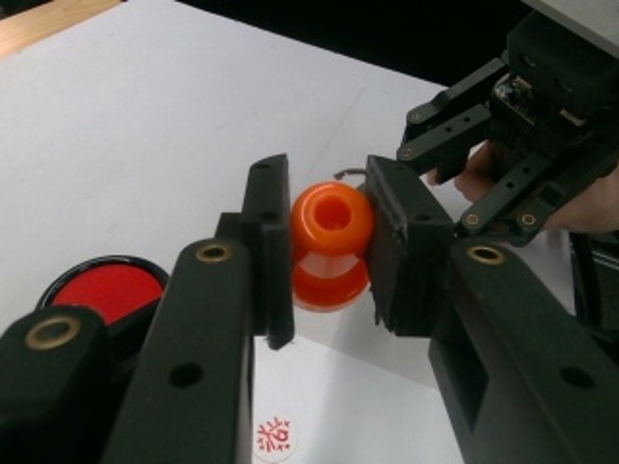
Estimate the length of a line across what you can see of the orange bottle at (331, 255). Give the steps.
True size ≈ 3.1 cm
Endpoints: (331, 182), (331, 310)
Size in pixels = 310 - 182 = 128 px
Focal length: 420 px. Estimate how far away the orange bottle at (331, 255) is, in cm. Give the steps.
Distance from the camera = focal length * true size / size in pixels = 420 * 3.1 / 128 = 10.2 cm
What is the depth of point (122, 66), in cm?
38.9
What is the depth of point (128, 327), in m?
0.071
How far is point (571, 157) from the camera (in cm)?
18.5
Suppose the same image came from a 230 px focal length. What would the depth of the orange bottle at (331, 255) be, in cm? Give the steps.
Distance from the camera = focal length * true size / size in pixels = 230 * 3.1 / 128 = 5.6 cm
